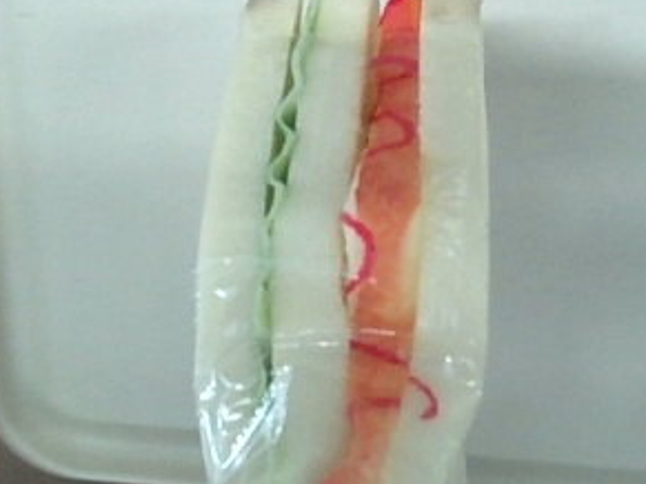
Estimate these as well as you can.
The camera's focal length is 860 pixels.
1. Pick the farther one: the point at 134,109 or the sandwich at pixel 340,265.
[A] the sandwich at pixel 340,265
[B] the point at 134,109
B
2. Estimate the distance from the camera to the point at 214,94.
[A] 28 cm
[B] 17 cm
A
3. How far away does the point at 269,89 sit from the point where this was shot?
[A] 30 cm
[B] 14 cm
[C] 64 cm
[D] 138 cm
B
